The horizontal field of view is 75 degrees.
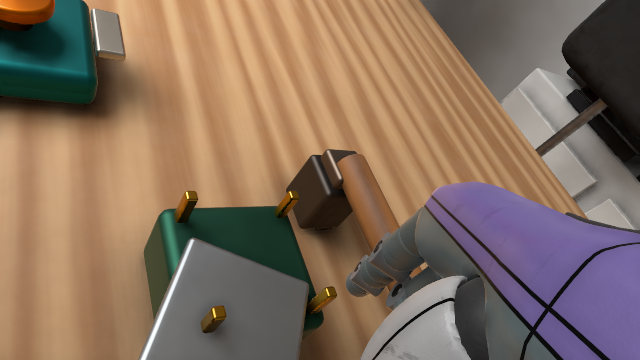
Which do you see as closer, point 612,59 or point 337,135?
point 337,135

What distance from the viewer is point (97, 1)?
1.515 ft

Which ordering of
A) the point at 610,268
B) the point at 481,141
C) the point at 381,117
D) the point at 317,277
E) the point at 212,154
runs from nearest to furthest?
the point at 610,268, the point at 317,277, the point at 212,154, the point at 381,117, the point at 481,141

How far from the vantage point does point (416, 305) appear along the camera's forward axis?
0.09 metres

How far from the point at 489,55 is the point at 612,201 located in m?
1.36

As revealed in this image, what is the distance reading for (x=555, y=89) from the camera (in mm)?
1427

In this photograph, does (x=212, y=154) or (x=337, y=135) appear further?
(x=337, y=135)

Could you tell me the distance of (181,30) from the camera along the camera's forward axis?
506mm

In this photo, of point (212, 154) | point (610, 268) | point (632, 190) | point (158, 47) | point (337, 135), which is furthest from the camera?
point (632, 190)

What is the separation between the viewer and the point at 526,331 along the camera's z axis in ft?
0.21

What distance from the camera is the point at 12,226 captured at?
0.28 metres

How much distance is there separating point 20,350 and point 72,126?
0.600ft

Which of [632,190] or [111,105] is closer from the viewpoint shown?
[111,105]

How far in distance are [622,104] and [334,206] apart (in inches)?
38.08

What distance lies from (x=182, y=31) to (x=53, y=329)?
0.37 metres

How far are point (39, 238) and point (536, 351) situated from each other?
31.5 centimetres

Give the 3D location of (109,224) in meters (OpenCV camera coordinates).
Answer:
(-0.159, 0.034, 0.314)

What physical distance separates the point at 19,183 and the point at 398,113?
1.645 ft

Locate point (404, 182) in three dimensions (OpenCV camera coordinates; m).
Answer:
(0.110, 0.003, 0.545)

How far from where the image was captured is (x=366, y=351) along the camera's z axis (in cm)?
9.7

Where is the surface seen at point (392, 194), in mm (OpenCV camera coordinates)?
(90, 18, 515)

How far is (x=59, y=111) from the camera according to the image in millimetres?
352

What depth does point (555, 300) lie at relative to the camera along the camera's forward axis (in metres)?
0.06
